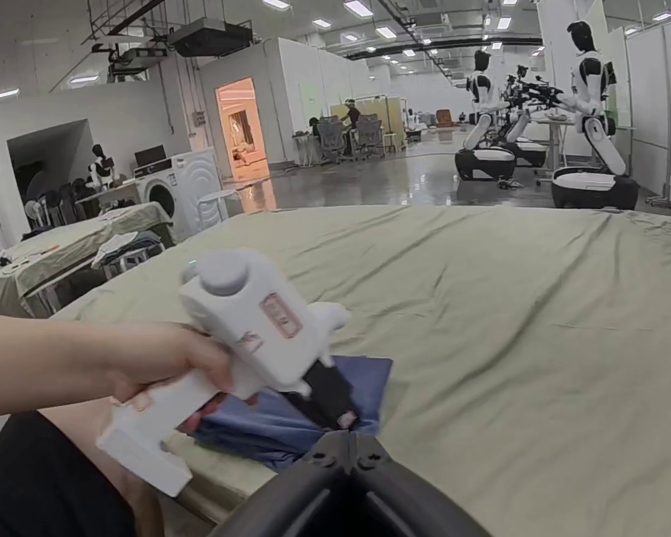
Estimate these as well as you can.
(1) delta depth point (122, 78) vs point (562, 495)? Answer in a sentence.
Solution: Seen from the camera, point (122, 78) lies further off than point (562, 495) by about 6.2m.
(2) delta depth point (193, 134) vs point (92, 122)? Answer in a sentence.
Solution: Seen from the camera, point (193, 134) lies further off than point (92, 122) by about 1.9m.
(3) delta depth point (362, 66) vs point (501, 253)? Answer in a sentence.
Solution: Seen from the camera, point (362, 66) lies further off than point (501, 253) by about 7.1m.
(4) Estimate how far from the lens point (437, 130) is. Answer in a sentence.
Solution: The depth of point (437, 130) is 7.6m.
(5) How far is point (437, 130) to point (92, 122)? Answer in a sentence.
Solution: The straight-line distance between point (437, 130) and point (92, 122) is 7.8m.
